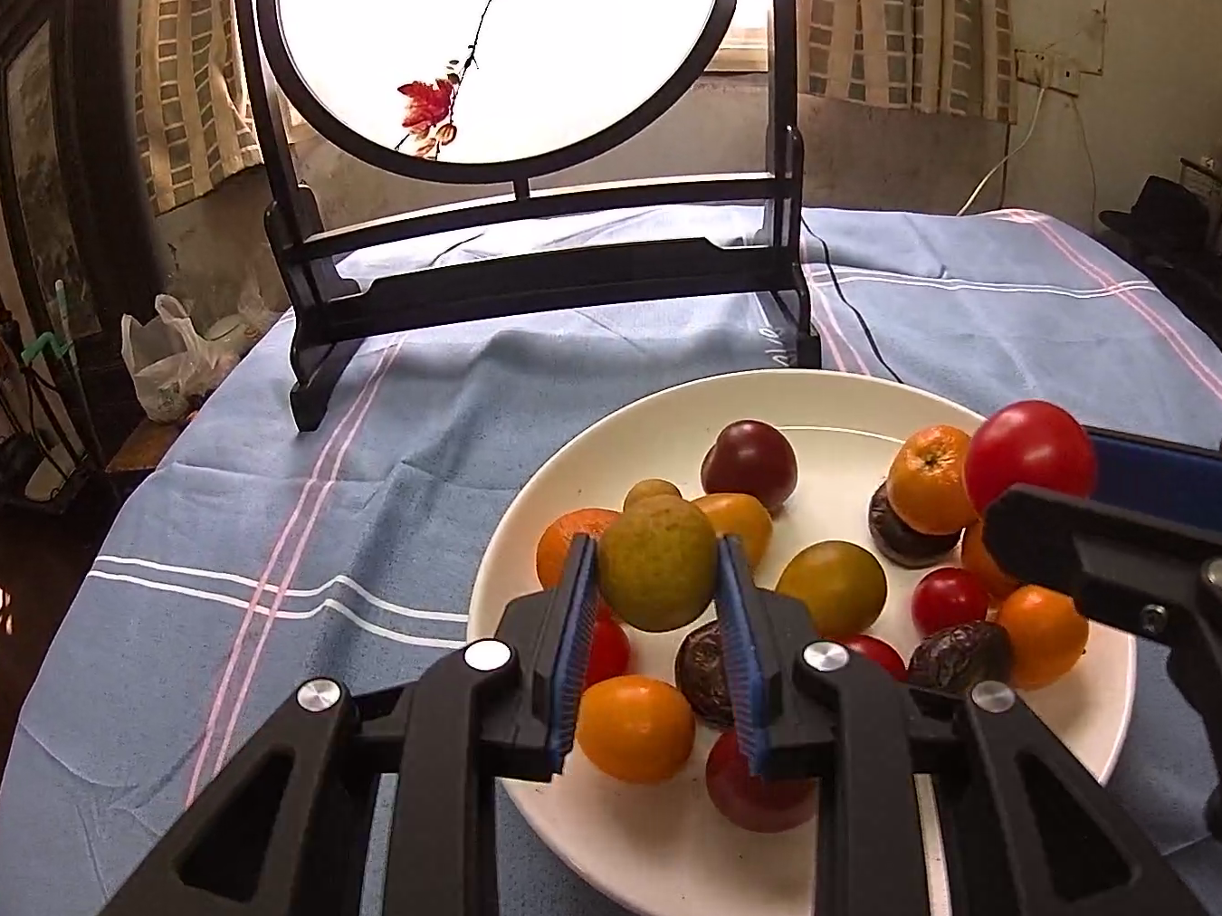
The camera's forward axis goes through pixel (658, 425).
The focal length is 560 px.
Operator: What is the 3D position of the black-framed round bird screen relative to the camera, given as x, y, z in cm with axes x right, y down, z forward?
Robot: -7.9, -24.1, 25.3
